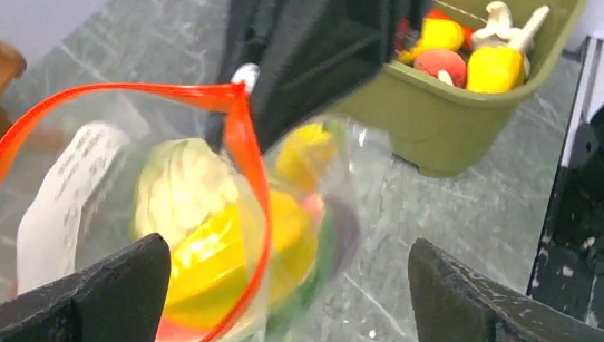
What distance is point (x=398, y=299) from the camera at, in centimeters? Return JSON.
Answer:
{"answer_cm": 50.3}
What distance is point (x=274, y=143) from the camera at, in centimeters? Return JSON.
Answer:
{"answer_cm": 20.0}
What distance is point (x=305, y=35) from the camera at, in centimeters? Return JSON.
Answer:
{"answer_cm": 16.9}
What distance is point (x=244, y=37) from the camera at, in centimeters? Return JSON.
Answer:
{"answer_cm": 18.4}
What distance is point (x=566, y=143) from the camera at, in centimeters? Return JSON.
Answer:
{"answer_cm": 62.9}
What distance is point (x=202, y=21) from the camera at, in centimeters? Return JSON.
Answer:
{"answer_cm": 74.5}
